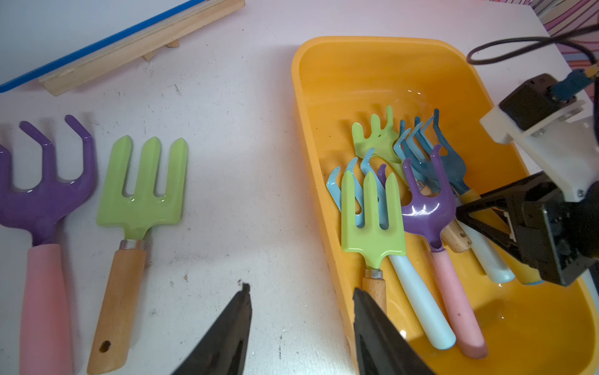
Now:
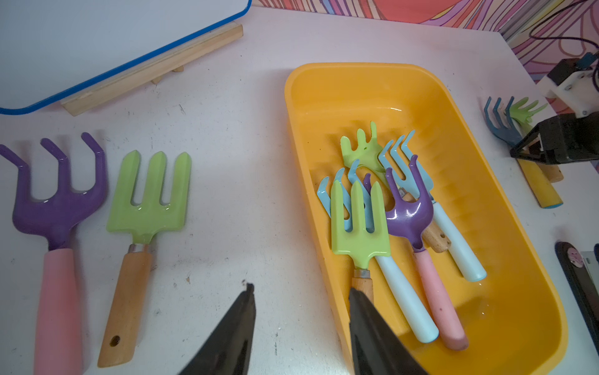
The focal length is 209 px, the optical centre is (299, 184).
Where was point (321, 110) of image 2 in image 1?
[332, 92]
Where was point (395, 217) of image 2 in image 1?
[412, 212]
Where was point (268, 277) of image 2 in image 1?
[272, 276]
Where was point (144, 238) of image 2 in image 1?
[137, 233]
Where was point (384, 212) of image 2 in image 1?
[399, 207]
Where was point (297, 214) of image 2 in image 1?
[304, 208]
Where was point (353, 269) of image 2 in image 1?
[364, 268]
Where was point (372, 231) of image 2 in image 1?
[386, 227]
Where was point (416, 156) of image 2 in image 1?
[439, 145]
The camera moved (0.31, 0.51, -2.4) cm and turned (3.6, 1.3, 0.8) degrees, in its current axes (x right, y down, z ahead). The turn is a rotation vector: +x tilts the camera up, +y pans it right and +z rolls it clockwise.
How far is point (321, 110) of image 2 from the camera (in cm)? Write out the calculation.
In image 1: (332, 92)
Lens distortion: small
With the camera's turn undone = (332, 92) rotated by (-3.6, -1.3, -0.8) degrees = (325, 107)
Parallax in x = 325 − 321 = 4 px, too small to triangulate
Estimated depth ≈ 31.4 cm
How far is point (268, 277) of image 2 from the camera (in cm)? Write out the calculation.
In image 1: (272, 276)
Lens distortion: small
With the camera's turn undone = (272, 276) rotated by (-3.6, -1.3, -0.8) degrees = (268, 293)
Parallax in y = 293 − 277 = 16 px
Pixels from centre = 293 − 184 = 109 px
Depth = (focal length × move down − pixels from centre × move ahead) ÷ parallax = (209 × 0.51 − 109 × (-2.4)) ÷ 16 = (106.59 − (-261.6)) ÷ 16 = 368.19 ÷ 16 = 23.0 cm
